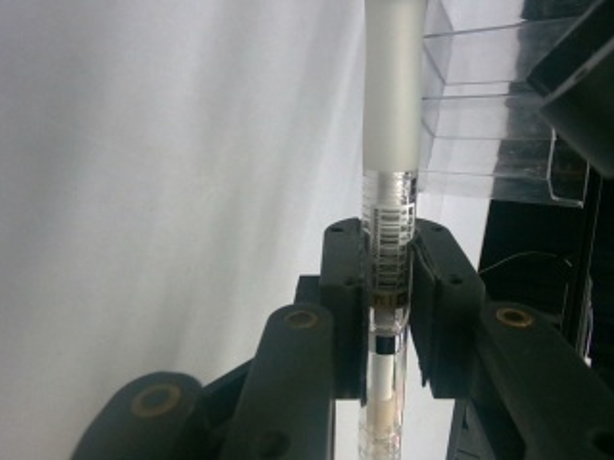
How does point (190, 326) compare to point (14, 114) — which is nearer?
point (14, 114)

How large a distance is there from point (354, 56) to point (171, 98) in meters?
0.107

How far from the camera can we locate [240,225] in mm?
153

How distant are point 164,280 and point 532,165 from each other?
172mm

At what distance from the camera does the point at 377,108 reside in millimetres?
83

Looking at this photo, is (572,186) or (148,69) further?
(572,186)

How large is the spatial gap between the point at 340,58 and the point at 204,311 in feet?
0.412

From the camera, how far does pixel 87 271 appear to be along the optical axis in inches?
4.40

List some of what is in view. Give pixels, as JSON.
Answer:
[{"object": "clear pen", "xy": [390, 173]}]

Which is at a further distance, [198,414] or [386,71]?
[386,71]

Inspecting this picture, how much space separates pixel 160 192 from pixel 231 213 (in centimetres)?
2.9

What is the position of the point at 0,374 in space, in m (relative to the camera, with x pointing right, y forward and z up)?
(-0.068, 0.099, -0.032)

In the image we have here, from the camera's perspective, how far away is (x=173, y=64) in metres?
0.124

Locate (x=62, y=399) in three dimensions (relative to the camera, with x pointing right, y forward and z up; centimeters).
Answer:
(-6.1, 11.0, -4.3)

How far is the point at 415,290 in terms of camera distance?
0.088 meters

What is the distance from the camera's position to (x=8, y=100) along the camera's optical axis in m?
0.094

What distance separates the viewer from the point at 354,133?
0.679 feet

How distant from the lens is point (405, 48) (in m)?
0.079
